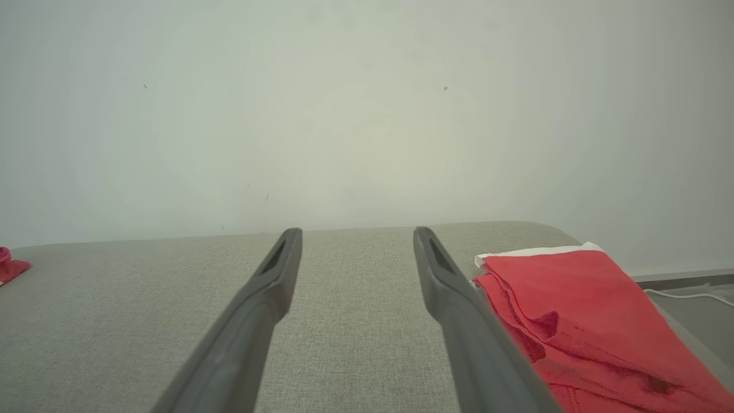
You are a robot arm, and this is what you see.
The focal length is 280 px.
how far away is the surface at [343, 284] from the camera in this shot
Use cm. 31.7 cm
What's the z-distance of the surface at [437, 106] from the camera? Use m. 0.522 m
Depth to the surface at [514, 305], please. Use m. 0.227 m
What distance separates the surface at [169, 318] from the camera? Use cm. 28.2 cm
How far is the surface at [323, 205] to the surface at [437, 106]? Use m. 0.301 m
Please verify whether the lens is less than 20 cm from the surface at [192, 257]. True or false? False
